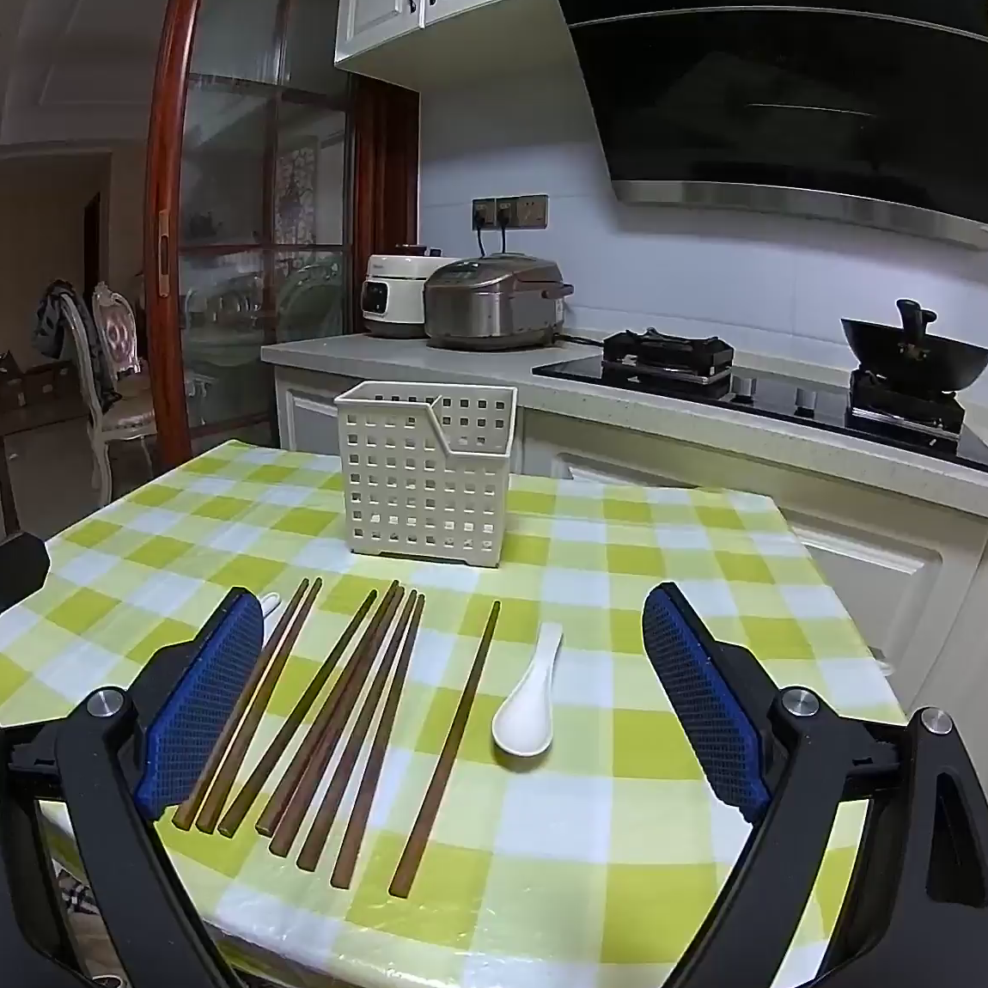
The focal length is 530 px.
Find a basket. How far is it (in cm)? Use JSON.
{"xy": [423, 449], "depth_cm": 44.3}
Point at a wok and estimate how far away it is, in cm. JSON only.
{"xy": [896, 352], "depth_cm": 59.0}
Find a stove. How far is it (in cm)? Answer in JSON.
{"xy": [653, 360], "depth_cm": 90.7}
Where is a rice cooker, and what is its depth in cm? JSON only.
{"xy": [390, 302], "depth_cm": 133.3}
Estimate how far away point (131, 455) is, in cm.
233.1
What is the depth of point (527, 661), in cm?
35.0
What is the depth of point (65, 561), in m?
0.43
